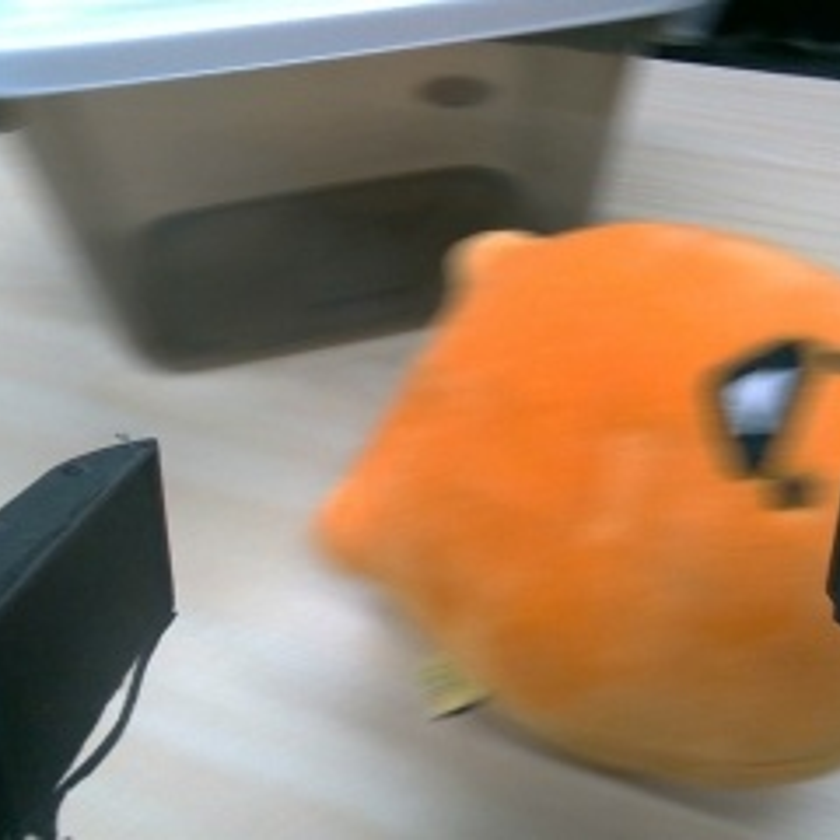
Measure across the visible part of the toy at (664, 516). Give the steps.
Physical span ≈ 11.3 cm
Edges: (546, 735), (802, 261)
Apparent span = sqrt((802 - 546)^2 + (735 - 261)^2) = 539 px
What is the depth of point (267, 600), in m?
0.23
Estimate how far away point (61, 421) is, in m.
0.29
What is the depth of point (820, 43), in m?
2.06
